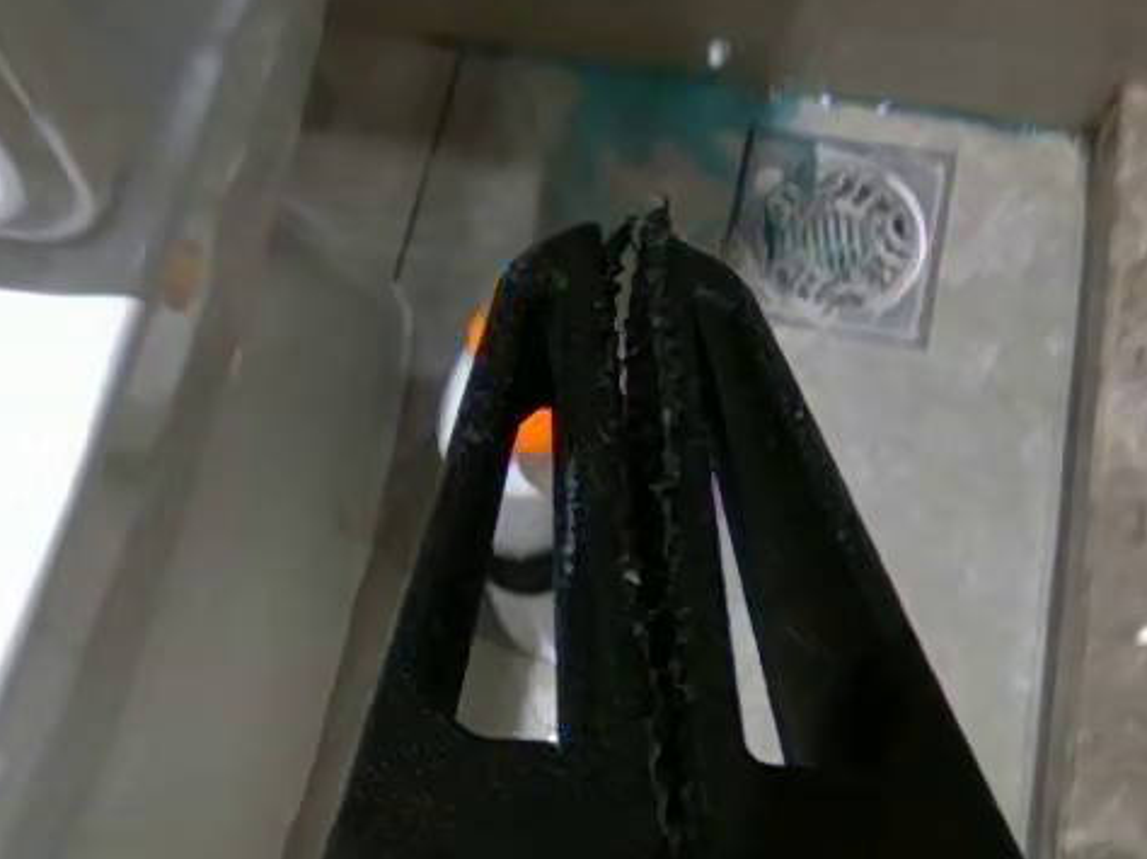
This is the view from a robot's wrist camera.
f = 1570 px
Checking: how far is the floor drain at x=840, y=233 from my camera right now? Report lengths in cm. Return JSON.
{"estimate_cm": 75.7}
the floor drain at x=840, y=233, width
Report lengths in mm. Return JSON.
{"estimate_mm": 96}
